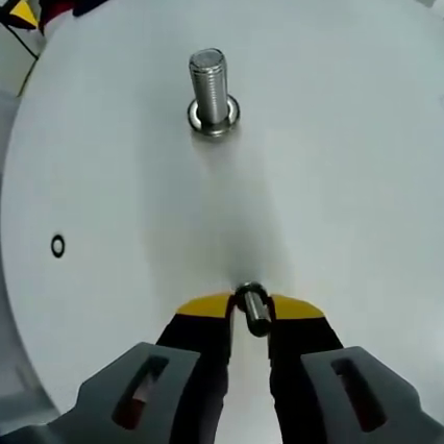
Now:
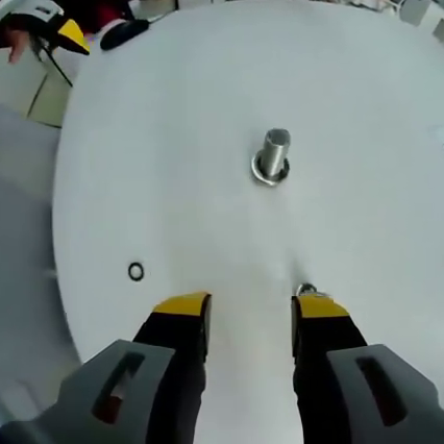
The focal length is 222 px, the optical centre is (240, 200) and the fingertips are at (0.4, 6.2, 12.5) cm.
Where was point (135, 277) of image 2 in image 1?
[58, 252]
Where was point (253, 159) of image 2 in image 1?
[193, 105]
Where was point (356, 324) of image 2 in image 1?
[331, 325]
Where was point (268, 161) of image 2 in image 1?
[202, 100]
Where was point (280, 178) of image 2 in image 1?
[227, 128]
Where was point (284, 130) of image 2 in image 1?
[214, 50]
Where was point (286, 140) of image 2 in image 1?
[215, 60]
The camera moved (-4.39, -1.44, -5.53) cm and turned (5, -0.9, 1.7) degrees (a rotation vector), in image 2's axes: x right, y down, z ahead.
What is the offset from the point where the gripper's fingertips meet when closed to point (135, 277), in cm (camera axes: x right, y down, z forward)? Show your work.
Match in image 1: (58, 252)
Lens distortion: too large to triangulate
Depth by eye ≈ 18.4 cm
Right of the camera ≈ -9.9 cm
Down from the camera ≈ 7.3 cm
Offset = (right, down, depth) - fingertips = (-9.9, 7.3, 18.4) - (0.4, 6.2, 12.5) = (-10.3, 1.1, 5.9) cm
Between the fingers? no
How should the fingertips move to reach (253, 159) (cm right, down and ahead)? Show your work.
Match in image 1: (193, 105)
Lens distortion: small
Without the rotation = (193, 105) rotated by (-5, 0.9, -1.7) degrees = (196, 129)
Disparity in x = 196 - 253 = -57 px
Pixels from centre = 196 - 240 = -44 px
Depth = (focal length · move right - pixels from centre · move ahead) / disparity = (222 · (-4.39) - (-44) · (-5.53)) / (-57) = (-974.58 - 243.32) / (-57) = -1217.9 / (-57) = 21.4 cm
Right of the camera = (x - centre x) · depth / focal length = (253 - 240) · 21.4 / 222 = 1.3 cm
Down from the camera = (y - centre y) · depth / focal length = (159 - 200) · 21.4 / 222 = -4.0 cm
Offset = (right, down, depth) - fingertips = (1.3, -4.0, 21.4) - (0.4, 6.2, 12.5) = (0.9, -10.2, 8.9) cm
Between the fingers? no
